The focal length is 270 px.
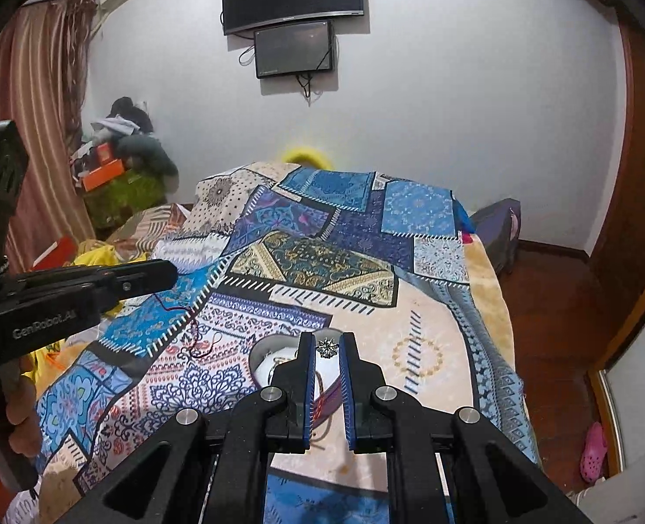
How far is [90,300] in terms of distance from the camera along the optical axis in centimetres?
8.2

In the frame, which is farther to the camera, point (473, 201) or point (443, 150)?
point (473, 201)

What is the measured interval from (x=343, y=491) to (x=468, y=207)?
1.576 metres

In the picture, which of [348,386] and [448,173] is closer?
[348,386]

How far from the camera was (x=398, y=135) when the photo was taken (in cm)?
125.0

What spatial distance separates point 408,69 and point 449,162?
1.766ft

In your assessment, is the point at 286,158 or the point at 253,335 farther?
the point at 286,158

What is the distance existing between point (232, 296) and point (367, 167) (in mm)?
1237

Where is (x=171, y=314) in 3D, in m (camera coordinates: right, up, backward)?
(-0.203, -0.068, -0.317)

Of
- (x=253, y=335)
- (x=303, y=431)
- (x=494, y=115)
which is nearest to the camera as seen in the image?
(x=303, y=431)

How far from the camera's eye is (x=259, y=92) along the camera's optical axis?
1.229m

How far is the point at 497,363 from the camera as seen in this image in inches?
9.71

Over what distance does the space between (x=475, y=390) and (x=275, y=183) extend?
2.234 feet

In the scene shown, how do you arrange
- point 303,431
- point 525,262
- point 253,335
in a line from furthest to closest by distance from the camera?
point 525,262 > point 253,335 > point 303,431

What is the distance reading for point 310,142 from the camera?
4.476 ft

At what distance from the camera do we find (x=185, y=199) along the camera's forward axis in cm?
169.8

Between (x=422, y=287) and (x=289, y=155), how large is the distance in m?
1.205

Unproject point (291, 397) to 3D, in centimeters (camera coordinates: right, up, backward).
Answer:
(-1.0, -4.2, -7.6)

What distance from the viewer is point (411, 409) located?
0.067m

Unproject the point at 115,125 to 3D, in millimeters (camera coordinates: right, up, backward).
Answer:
(-1295, 882, -1155)

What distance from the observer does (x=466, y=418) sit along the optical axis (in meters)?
0.060

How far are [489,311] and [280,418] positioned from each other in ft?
1.630

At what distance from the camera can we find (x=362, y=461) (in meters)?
0.164
